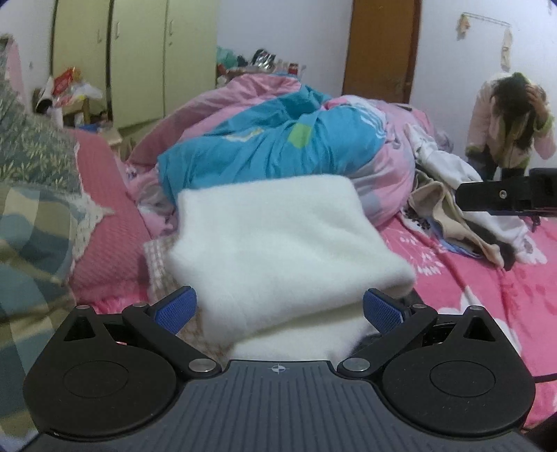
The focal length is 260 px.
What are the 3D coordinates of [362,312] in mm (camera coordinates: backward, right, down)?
(-235, 79, 80)

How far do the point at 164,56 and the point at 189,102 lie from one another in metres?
1.02

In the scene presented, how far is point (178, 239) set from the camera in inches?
9.60

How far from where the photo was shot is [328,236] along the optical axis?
269 mm

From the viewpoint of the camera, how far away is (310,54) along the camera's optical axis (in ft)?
6.59

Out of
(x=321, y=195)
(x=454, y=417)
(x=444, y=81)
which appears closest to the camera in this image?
(x=454, y=417)

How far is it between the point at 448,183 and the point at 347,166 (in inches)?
12.34

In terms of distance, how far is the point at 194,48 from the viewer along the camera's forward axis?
3.869 ft

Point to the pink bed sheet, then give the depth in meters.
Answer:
(470, 296), 0.369 meters

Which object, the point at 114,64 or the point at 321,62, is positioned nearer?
the point at 114,64

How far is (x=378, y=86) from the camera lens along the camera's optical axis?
2.02m

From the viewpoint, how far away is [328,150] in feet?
1.29

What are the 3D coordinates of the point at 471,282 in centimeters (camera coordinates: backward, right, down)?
(-40.6, 37.6, 10.7)

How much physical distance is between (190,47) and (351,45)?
1.73m

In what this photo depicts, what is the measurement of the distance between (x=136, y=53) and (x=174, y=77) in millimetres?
283

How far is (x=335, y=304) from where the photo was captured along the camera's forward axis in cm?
21.0

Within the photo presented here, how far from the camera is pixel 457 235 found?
18.96 inches

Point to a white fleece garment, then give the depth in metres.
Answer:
(279, 243), 0.257 metres

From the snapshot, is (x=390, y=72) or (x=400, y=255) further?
(x=390, y=72)

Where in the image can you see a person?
(512, 118)
